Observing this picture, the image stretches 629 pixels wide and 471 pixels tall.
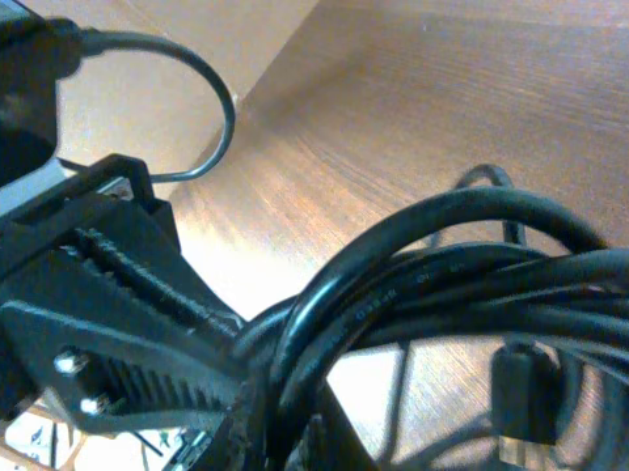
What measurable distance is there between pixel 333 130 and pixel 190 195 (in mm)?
392

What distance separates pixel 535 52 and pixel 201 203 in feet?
2.044

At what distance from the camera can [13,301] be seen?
0.325ft

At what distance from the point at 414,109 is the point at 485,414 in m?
0.381

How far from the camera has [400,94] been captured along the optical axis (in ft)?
1.969

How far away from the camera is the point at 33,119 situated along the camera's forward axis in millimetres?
102

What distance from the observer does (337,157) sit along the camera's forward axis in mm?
628

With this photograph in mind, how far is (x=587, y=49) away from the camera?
438mm

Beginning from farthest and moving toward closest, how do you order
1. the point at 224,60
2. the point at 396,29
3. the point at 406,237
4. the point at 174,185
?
the point at 174,185 > the point at 224,60 > the point at 396,29 > the point at 406,237

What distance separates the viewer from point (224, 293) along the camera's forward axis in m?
0.657

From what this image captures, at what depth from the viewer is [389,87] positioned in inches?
24.59

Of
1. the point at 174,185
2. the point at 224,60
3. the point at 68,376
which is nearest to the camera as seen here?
the point at 68,376

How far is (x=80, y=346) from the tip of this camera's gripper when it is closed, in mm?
54

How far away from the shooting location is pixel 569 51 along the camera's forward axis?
451mm

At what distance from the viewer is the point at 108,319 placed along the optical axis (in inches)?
4.00

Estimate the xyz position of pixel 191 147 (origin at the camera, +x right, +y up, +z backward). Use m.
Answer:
(-0.283, 0.204, -0.967)

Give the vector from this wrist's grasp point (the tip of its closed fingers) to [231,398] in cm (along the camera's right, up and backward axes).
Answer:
(-1.6, -0.5, -0.9)

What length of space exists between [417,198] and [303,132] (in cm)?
30.0

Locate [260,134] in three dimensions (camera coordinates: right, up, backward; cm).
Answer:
(-10.8, 19.9, -83.1)

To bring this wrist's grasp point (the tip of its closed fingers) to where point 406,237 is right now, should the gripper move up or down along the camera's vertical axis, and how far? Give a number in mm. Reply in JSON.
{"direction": "up", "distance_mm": 34}

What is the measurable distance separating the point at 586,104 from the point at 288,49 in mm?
671

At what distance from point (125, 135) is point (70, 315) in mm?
894

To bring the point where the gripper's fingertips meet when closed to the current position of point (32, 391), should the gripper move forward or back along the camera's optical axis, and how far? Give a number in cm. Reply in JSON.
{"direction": "forward", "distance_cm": 2.9}

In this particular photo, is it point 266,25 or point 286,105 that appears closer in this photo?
point 286,105

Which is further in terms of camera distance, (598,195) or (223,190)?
(223,190)

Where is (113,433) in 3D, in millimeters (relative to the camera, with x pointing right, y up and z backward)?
(-63, -62, -128)

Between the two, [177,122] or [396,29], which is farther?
[177,122]
